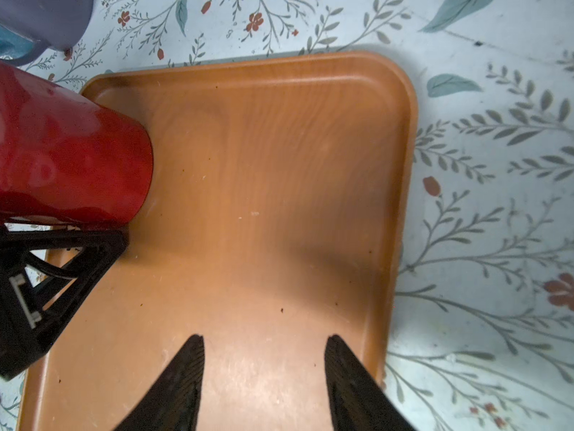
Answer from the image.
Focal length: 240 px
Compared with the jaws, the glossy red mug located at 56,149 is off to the left.
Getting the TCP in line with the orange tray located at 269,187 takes four millimetres to the right and thirty-two millimetres up.
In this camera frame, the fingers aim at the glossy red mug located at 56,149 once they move up.
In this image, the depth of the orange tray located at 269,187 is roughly one hundred fifty millimetres.
